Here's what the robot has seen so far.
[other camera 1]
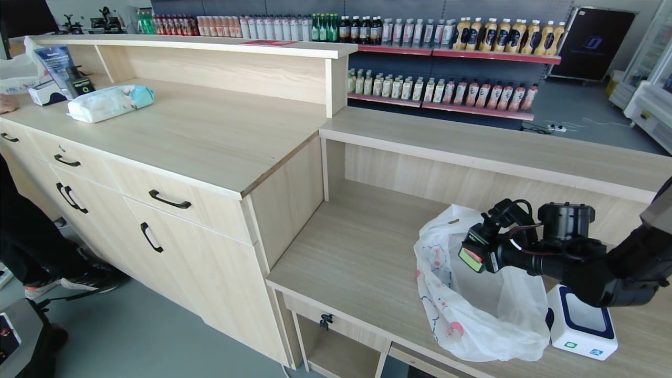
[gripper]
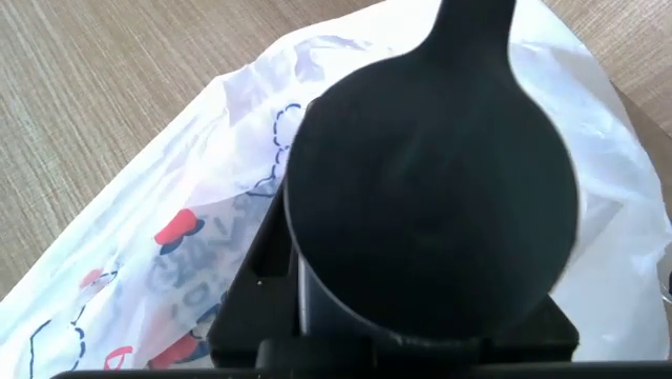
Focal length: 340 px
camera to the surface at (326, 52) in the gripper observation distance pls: about 19.5 cm
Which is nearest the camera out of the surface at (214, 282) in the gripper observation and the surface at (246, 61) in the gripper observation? the surface at (214, 282) in the gripper observation
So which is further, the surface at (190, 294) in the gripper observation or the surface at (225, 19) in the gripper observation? the surface at (225, 19) in the gripper observation
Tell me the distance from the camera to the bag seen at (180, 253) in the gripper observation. about 21.0 cm
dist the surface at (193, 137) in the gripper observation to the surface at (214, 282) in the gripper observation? about 8.9 cm
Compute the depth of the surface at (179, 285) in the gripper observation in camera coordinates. about 20.7 cm
